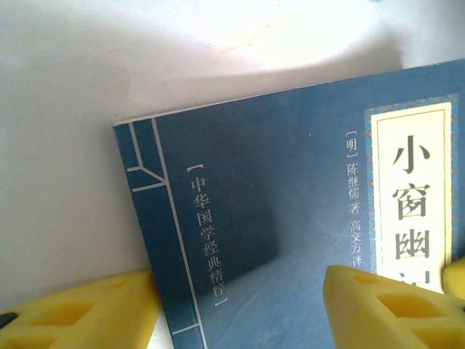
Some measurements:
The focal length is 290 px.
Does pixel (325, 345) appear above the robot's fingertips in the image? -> no
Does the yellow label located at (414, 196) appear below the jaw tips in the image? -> no
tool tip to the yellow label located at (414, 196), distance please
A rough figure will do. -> about 7 cm
